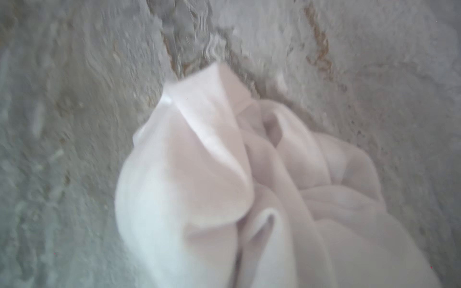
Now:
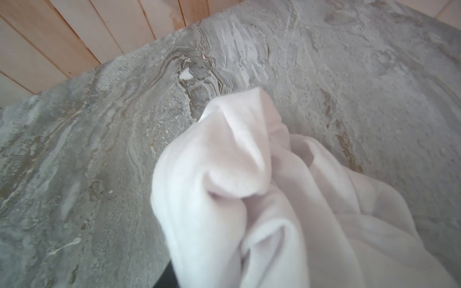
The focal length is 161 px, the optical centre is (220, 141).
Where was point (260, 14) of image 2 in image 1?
out of view
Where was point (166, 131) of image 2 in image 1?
[126, 34]
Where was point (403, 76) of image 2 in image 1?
out of view
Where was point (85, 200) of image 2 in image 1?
[56, 117]
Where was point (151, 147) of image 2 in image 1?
[113, 54]
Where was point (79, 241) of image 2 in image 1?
[62, 152]
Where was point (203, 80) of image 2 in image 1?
out of view
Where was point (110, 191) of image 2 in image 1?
[80, 104]
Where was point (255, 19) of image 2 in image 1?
out of view
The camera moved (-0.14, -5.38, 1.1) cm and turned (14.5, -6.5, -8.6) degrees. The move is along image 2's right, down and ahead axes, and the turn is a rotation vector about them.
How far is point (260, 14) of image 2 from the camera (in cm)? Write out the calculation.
Same point in image 1: out of view, so can't triangulate
Estimated depth ≈ 24.1 cm
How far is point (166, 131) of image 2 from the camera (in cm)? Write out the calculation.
Same point in image 1: (126, 34)
Lens distortion: small, but non-square pixels can throw off triangulation
Estimated depth ≈ 17.3 cm
